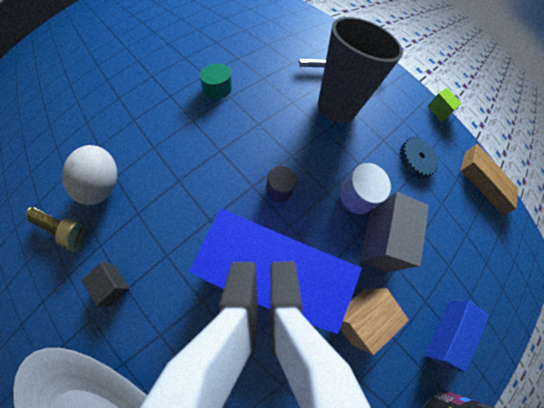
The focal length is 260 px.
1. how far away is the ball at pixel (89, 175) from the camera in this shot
around 171 mm
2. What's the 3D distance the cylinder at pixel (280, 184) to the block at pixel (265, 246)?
around 65 mm
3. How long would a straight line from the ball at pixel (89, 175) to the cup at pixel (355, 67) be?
around 231 mm
